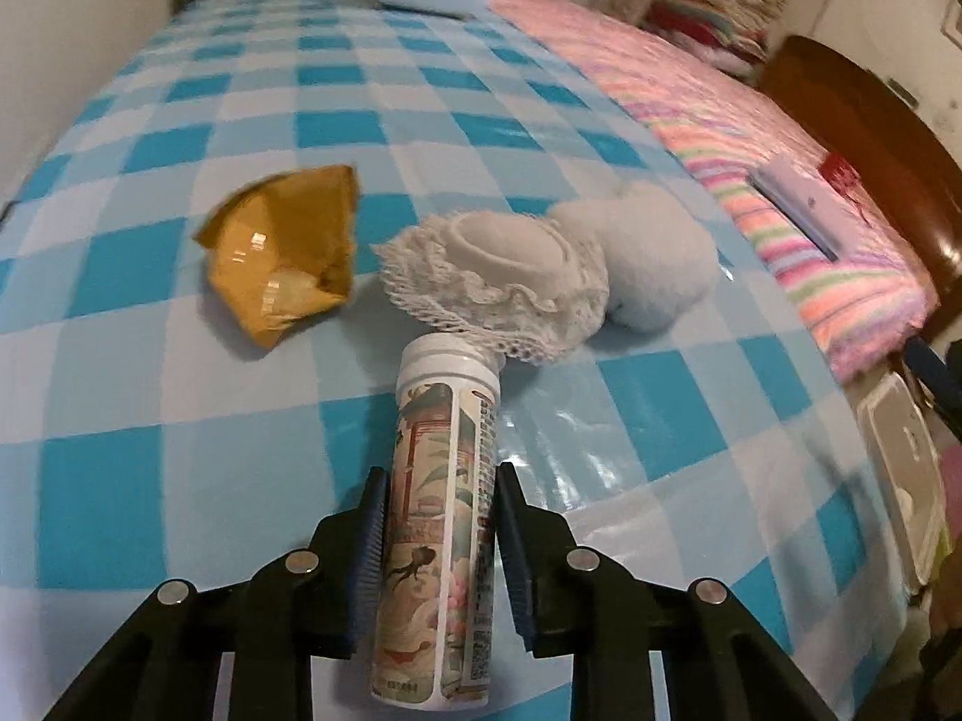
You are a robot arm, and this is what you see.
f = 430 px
> Which direction, right or left as seen in the image, should the white cylindrical tube be nudged to get it closer to the gold wrapper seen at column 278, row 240?
left
> Taking x as the pixel column, increasing rightward, which object would argmin over x return: the gold wrapper or the white cylindrical tube?
the gold wrapper
> Dragging both straight at the camera, does the white cylindrical tube reach it after the gold wrapper?
no
